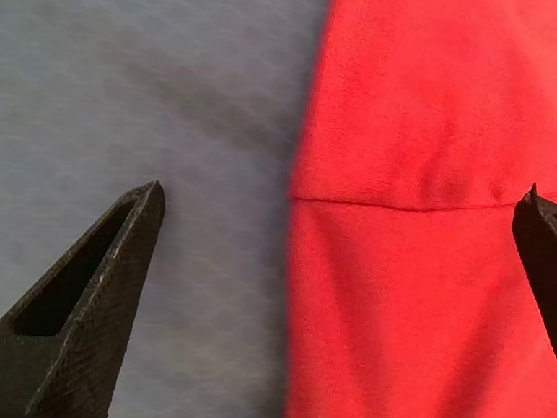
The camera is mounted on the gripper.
Of the two, the spot at pixel x=193, y=63 and the spot at pixel x=132, y=318, the one nearest the camera is the spot at pixel x=132, y=318.
By my estimate, the spot at pixel x=340, y=367 is 13.6 cm from the camera.
Comparing the spot at pixel x=115, y=259 and the spot at pixel x=207, y=325, the smaller distance from the camera belongs to the spot at pixel x=115, y=259.
